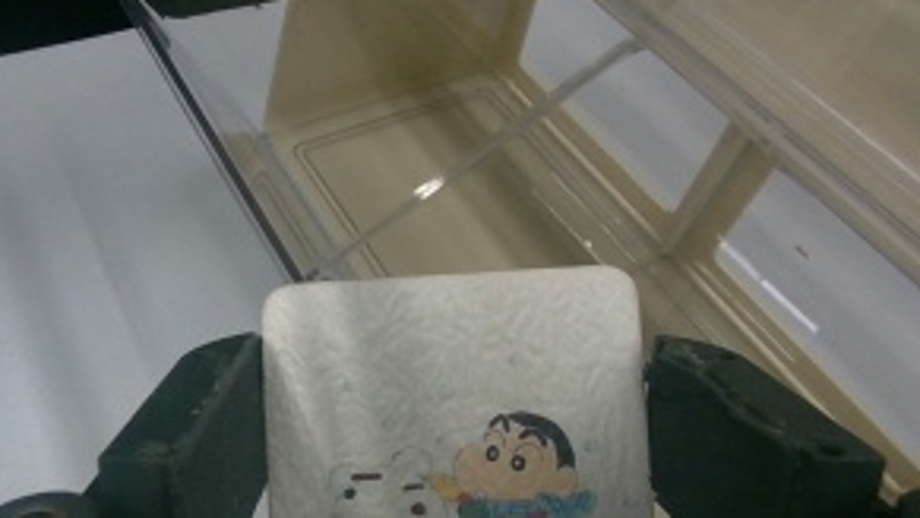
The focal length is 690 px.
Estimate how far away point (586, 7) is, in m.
0.37
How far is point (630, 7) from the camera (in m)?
0.14
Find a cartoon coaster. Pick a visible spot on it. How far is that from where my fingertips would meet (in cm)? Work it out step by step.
Where the fingertips would meet: pixel (451, 383), depth ≈ 11.2 cm
Cartoon coaster: pixel (460, 494), depth ≈ 8.4 cm
Ahead = object depth - fingertip depth = 8.4 - 11.2 = -2.8 cm
Right of the fingertips ≈ -0.1 cm
Down from the fingertips ≈ 1.2 cm
Straight-line distance = √(ahead² + right² + down²) = √((-2.8)² + (-0.1)² + 1.2²) = 3.0 cm
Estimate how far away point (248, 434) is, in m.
0.09
